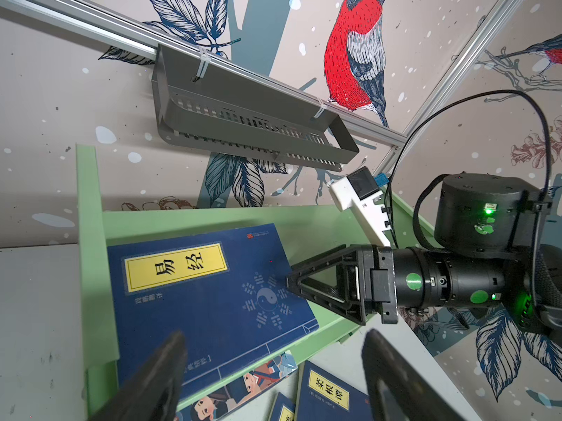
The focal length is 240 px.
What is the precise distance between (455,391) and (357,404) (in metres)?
0.383

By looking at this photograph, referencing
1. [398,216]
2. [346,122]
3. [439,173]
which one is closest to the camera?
[398,216]

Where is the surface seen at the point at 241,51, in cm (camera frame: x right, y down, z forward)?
(-7.5, -28.2, 44.0)

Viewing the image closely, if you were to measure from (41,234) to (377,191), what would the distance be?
62.3cm

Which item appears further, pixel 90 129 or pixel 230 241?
pixel 90 129

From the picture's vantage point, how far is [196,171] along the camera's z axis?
55.8 cm

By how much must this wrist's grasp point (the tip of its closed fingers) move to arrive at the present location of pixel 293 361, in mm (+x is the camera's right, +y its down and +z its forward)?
(23, 166, 272)

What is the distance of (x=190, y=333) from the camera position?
20.0cm

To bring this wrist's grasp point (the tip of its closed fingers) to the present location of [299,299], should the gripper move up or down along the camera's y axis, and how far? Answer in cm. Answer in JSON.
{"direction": "down", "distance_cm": 4.6}

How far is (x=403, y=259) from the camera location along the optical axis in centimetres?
24.6

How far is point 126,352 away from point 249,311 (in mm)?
104

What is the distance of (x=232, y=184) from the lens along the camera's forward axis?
63.6 centimetres

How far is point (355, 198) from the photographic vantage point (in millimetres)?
260

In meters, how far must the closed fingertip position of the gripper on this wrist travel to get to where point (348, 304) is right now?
0.148

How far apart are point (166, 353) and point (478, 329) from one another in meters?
0.907

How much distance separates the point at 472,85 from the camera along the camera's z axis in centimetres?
70.3

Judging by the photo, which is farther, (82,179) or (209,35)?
(209,35)

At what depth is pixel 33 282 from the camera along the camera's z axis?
1.355 ft

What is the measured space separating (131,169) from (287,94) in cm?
35.1

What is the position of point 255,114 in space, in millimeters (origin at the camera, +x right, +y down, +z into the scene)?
(-53, -183, 480)

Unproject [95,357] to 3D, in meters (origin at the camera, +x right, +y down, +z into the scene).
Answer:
(-0.083, 0.061, 0.104)

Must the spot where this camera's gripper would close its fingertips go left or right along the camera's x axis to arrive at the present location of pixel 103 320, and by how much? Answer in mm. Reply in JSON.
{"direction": "left", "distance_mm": 84}

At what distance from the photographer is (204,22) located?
38.6 cm

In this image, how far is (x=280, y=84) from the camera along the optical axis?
18.70 inches

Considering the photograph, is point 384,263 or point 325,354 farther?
point 325,354

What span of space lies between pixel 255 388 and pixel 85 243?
28.2cm

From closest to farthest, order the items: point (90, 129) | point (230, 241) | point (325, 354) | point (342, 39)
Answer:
1. point (230, 241)
2. point (90, 129)
3. point (342, 39)
4. point (325, 354)
